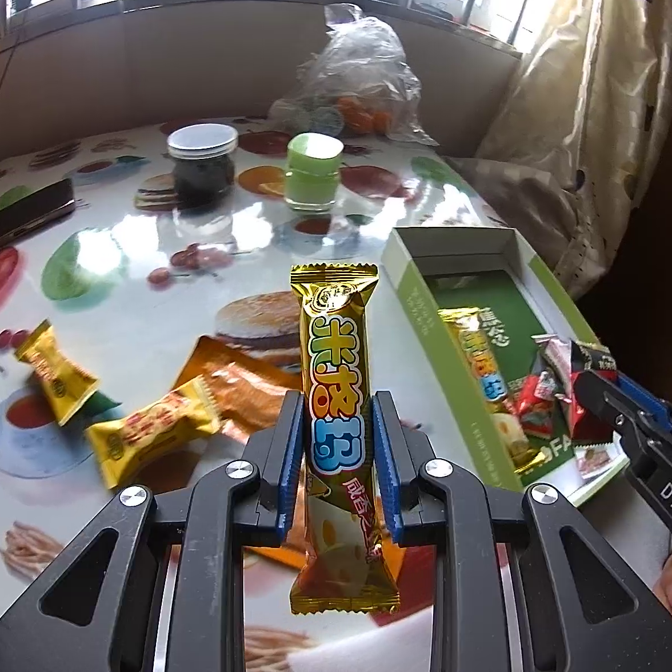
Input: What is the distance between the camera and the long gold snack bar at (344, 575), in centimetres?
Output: approx. 8.4 centimetres
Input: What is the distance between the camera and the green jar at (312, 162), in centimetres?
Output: approx. 29.3 centimetres
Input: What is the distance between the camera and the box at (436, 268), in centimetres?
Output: approx. 30.0 centimetres
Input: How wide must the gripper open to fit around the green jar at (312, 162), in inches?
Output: approx. 1.9 inches
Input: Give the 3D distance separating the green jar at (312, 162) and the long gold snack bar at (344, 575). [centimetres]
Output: approx. 29.8 centimetres
